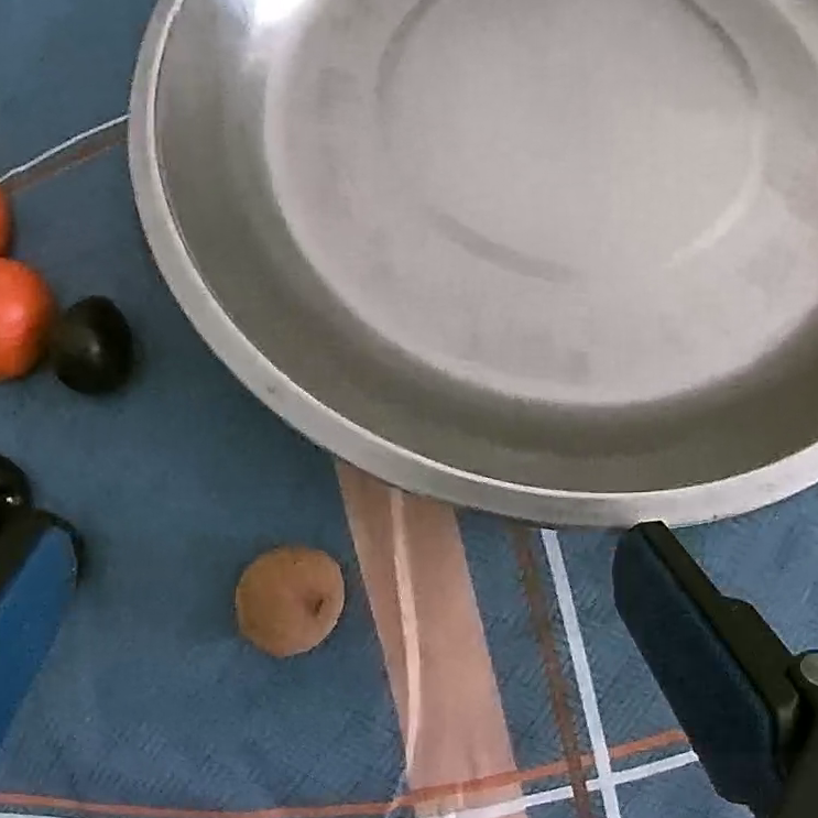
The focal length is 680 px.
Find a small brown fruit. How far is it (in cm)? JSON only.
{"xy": [290, 592], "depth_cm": 13.9}
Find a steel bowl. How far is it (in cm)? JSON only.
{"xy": [559, 155], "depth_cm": 16.8}
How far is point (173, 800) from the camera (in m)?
0.145
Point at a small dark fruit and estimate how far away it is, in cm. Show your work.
Pixel: (88, 339)
Edge pixels: (75, 302), (105, 392)
Apparent size = sqrt((105 - 75)**2 + (392 - 302)**2) = 95 px
Actual size ~ 2.5 cm
Distance from the camera = focal length * actual size / apparent size = 680 * 2.5 / 95 = 17.9 cm
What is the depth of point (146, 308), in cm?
18.4
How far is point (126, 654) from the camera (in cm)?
15.9
